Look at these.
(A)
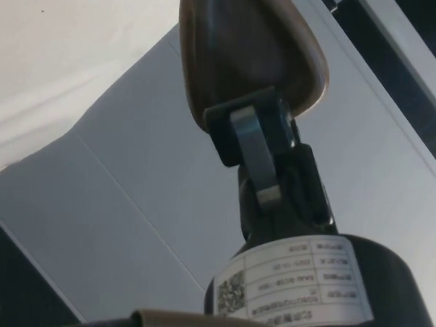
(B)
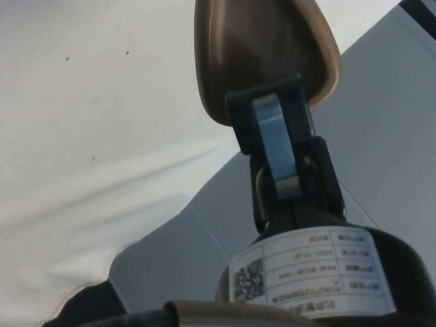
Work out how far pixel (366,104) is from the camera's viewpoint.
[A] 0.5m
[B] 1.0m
[B] 1.0m
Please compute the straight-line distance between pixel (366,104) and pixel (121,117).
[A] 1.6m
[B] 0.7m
[B] 0.7m
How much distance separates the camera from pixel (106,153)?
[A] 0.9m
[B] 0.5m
[B] 0.5m
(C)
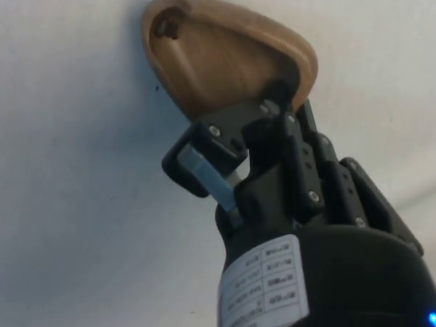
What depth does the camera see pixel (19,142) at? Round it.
0.3m
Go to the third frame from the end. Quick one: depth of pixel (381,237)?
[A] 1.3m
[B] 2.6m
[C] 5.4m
[A] 1.3m
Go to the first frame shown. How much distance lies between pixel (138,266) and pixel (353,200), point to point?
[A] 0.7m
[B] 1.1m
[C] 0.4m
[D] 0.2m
[A] 0.7m
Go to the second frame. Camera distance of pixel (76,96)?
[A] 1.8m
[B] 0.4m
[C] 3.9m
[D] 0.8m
[B] 0.4m
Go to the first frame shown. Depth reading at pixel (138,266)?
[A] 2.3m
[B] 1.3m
[B] 1.3m
